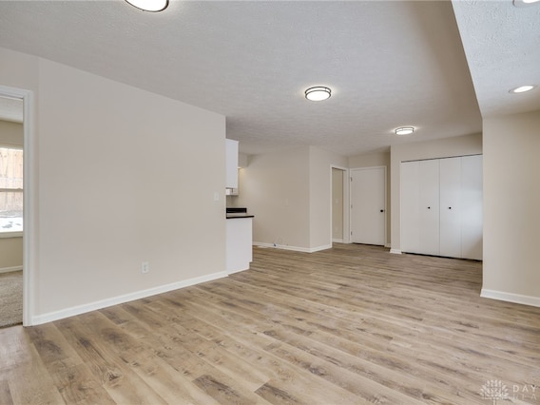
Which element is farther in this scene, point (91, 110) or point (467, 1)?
point (91, 110)

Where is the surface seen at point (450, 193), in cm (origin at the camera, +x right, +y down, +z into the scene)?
(366, -18, 538)

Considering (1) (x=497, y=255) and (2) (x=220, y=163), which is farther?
(2) (x=220, y=163)

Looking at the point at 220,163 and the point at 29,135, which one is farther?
the point at 220,163

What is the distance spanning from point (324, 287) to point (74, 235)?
2878 mm

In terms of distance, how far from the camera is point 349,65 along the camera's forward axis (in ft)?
8.34

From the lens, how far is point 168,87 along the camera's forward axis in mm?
3166

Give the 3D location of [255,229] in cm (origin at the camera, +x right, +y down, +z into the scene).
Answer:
(-38, 72, 729)

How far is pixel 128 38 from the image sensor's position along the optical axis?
2.24m

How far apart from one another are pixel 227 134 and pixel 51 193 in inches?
123

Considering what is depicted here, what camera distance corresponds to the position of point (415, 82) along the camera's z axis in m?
2.85

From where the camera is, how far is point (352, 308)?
284 centimetres

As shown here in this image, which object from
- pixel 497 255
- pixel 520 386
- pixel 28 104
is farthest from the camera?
pixel 497 255

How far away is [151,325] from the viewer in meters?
2.52

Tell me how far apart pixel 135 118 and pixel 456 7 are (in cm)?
311

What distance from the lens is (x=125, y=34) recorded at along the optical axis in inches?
86.1

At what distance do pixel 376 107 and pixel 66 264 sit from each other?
13.2ft

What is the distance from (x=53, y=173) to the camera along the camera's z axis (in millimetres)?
2668

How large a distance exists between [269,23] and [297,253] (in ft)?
15.6

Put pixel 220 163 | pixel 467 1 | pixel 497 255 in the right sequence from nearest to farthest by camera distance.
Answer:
pixel 467 1
pixel 497 255
pixel 220 163

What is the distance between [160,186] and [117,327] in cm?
160

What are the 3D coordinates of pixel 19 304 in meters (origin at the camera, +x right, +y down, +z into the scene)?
(-2.74, 1.12, 3.12)

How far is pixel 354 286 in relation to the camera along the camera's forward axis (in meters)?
3.59
